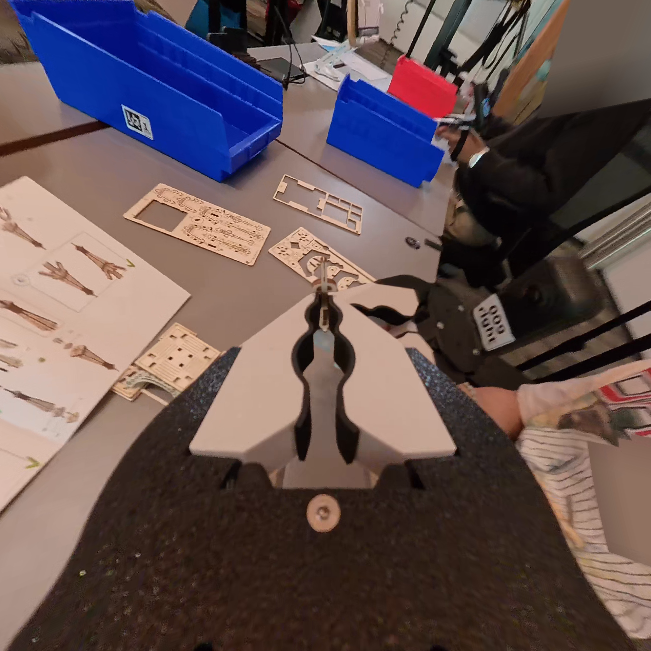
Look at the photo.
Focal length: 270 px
The person located at (511, 176) is how far from the camera? No need to be exact. Answer in a sentence.
Along the camera's viewing axis, the person located at (511, 176) is 79cm out.

Is the picture guide located at (70, 299) in excess of 20cm from the lens? Write 1 for yes and 0 for no.
1

At what distance from the camera does the spot at (466, 241) appear? No need to be exact. Answer in a sentence.
In camera coordinates, the spot at (466, 241) has a depth of 102cm.

Hey, which is nearer the camera, the spot at (541, 332) or the spot at (212, 328)? Answer in a sentence.
Looking at the spot at (541, 332) and the spot at (212, 328), what sits nearer the lens is the spot at (541, 332).

Please estimate how far the picture guide located at (70, 299) lies from the person located at (511, 176). No need to be exact. Answer in a sentence.
The Euclidean distance from the picture guide located at (70, 299) to the person located at (511, 176) measures 103cm.

How much farther off is the spot at (357, 146) than the spot at (611, 588)? No need to be exact. Use a full sentence.
The distance from the camera to the spot at (357, 146) minus the distance to the spot at (611, 588) comes out to 47cm.

How far away does the spot at (184, 581) sit from the point where this was shot? No need to be exact. Answer in a sentence.
Seen from the camera, the spot at (184, 581) lies at a depth of 4cm.

Guess how far the spot at (255, 63) is from the lens. No need to be exact. Use a full sentence.
The distance between the camera and the spot at (255, 63) comes out to 66cm.

